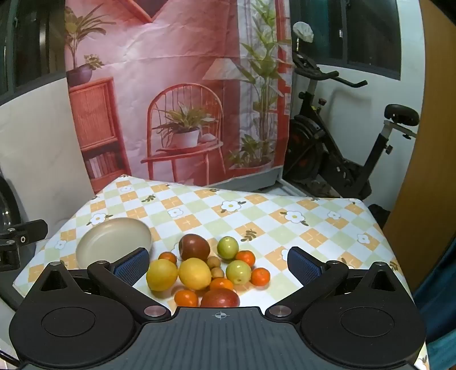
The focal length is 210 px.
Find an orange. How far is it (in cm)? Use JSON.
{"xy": [260, 278], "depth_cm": 36.9}
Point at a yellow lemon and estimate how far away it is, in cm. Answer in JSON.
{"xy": [162, 273], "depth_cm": 35.2}
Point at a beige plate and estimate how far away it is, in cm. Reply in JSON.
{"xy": [111, 239], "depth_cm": 48.3}
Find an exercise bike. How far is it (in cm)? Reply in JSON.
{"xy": [314, 154], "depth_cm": 132.7}
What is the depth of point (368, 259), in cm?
39.6
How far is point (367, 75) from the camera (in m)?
0.971
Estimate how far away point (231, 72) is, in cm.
98.3
